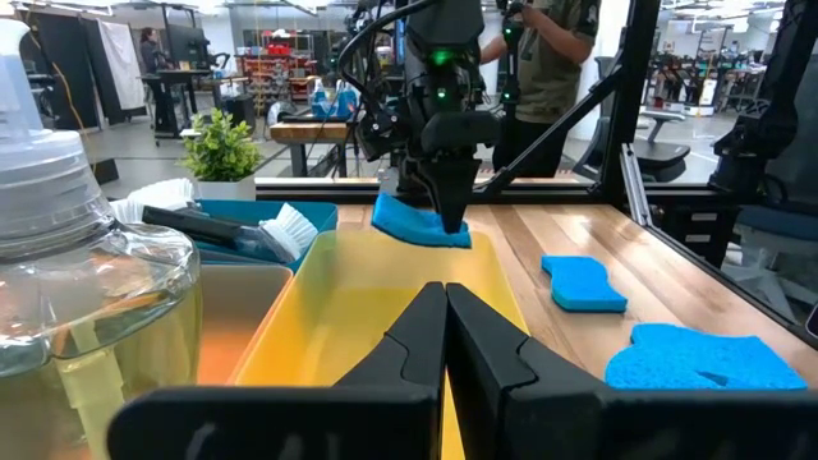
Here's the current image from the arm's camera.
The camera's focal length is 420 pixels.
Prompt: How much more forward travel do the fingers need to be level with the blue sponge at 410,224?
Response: 32.3 centimeters.

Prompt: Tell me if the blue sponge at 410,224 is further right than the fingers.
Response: Nope.

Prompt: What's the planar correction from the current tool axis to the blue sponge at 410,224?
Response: Left: 1.3 centimeters; down: 8.7 centimeters.

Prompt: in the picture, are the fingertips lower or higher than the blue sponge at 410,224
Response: Lower.

